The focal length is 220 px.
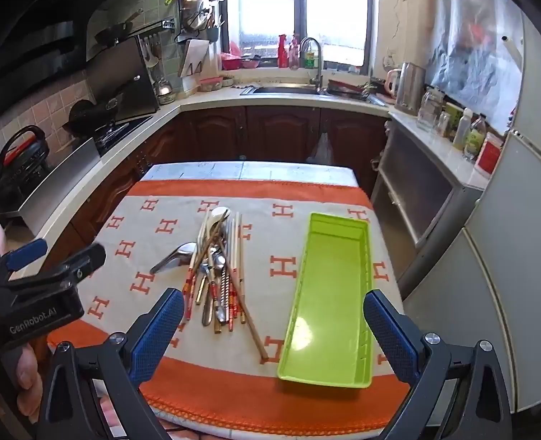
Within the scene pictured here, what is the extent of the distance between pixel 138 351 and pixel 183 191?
543mm

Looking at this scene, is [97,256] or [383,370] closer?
[97,256]

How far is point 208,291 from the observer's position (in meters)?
0.343

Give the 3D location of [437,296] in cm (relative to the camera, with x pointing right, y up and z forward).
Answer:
(55.3, -24.6, 54.3)

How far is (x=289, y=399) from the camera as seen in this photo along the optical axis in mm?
219

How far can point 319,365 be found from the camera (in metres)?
0.253

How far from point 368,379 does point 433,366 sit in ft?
0.761

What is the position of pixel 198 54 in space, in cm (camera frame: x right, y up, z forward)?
(-43.6, 100.9, 100.9)

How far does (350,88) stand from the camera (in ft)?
3.342

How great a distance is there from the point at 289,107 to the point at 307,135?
17.8cm

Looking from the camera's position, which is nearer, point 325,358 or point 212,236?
point 325,358

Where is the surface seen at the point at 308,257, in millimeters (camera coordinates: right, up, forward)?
(69, -67, 395)

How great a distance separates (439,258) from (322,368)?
681 mm

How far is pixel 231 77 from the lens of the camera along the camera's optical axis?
131.7cm

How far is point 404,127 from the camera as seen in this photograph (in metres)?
0.757

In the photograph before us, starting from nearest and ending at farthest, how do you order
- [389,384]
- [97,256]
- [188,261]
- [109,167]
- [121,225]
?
1. [97,256]
2. [389,384]
3. [188,261]
4. [121,225]
5. [109,167]

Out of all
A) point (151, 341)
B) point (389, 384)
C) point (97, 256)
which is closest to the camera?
point (151, 341)

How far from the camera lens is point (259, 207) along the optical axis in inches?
19.76

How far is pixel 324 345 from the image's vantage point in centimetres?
27.5

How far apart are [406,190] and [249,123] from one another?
0.806m

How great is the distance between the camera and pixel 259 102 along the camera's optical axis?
3.147 ft

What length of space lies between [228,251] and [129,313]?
8.89 inches

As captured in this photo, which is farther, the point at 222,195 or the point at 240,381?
the point at 222,195
